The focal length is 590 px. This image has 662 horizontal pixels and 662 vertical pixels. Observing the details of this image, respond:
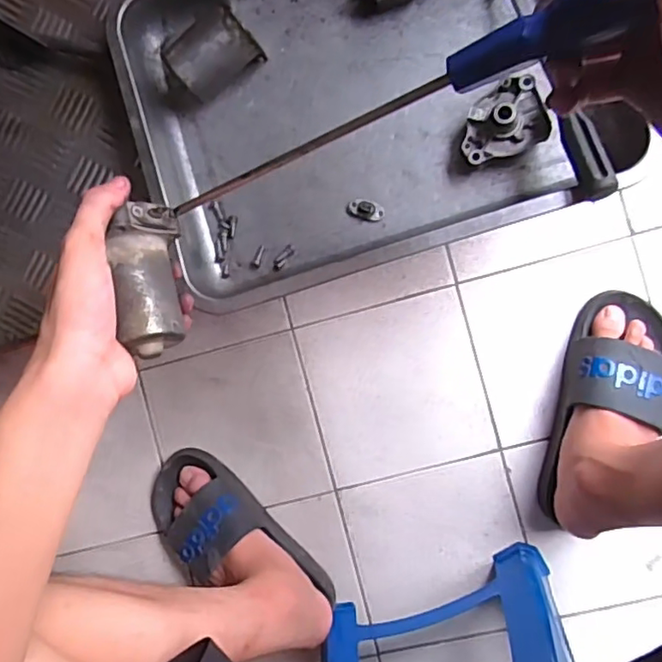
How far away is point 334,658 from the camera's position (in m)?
0.616

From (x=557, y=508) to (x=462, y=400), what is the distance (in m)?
0.152

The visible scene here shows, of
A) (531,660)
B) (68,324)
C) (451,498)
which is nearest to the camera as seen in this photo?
(68,324)

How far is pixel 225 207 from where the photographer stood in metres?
0.525

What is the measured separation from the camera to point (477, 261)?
67.9 centimetres

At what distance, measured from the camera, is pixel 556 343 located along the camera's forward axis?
680mm

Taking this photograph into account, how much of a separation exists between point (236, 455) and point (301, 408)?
99mm

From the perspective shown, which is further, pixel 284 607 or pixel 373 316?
pixel 373 316

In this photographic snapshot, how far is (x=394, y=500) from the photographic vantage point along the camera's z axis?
0.697 meters

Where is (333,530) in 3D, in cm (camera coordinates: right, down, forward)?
(0.3, 23.9, 70.9)

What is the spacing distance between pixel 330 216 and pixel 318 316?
213 mm

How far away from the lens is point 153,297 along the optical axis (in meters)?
0.371

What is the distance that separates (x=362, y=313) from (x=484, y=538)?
0.299 metres

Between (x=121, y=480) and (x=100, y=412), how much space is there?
0.449 m

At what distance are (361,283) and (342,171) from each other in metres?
0.204

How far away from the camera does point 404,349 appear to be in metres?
0.695

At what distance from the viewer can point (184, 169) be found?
0.524 m

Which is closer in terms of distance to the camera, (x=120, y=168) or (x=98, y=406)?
(x=98, y=406)

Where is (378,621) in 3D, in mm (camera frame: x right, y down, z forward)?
(56, 344, 699)

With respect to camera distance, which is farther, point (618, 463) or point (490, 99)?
point (618, 463)

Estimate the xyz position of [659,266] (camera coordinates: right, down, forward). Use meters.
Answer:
(0.405, -0.080, 0.728)

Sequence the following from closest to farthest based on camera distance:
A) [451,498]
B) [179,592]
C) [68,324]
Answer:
[68,324], [179,592], [451,498]

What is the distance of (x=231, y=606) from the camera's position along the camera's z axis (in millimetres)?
568
